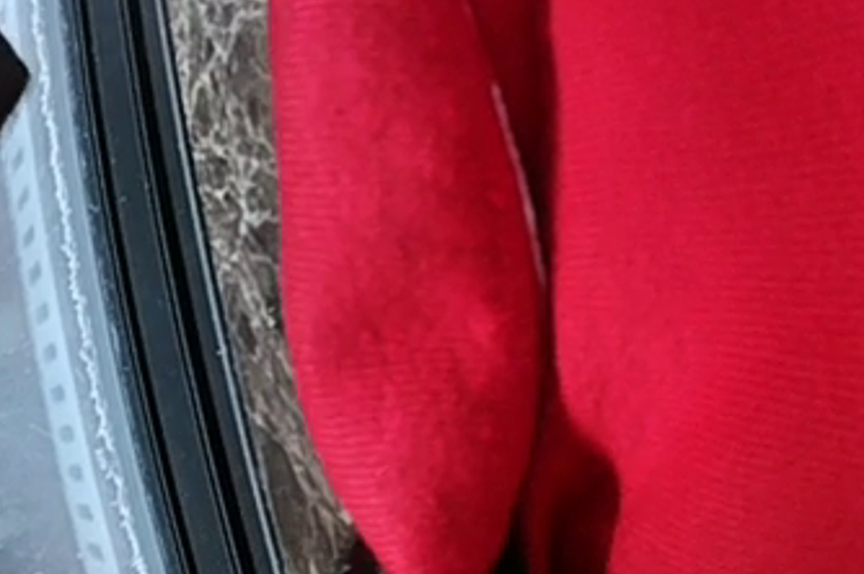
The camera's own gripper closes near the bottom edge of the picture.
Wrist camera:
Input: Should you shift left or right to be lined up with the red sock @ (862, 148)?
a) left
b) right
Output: b) right
